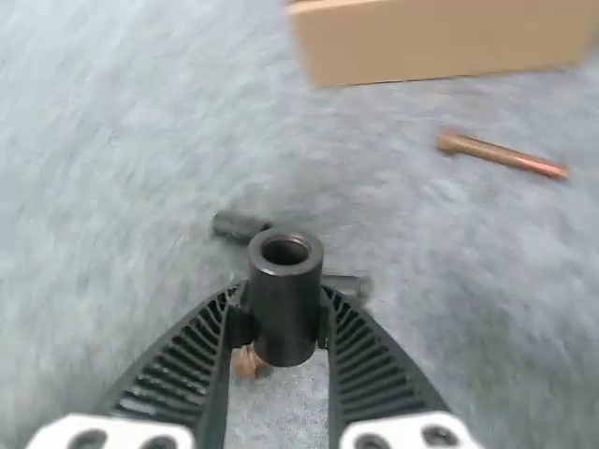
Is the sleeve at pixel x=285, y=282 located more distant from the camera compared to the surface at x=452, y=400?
no
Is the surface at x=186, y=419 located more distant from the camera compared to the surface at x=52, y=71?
no
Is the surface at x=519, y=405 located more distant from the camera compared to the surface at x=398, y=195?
no
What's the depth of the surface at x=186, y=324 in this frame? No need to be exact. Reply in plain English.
10 cm or so.
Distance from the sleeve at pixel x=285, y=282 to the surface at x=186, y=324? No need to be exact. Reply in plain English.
About 3 cm, straight-line.
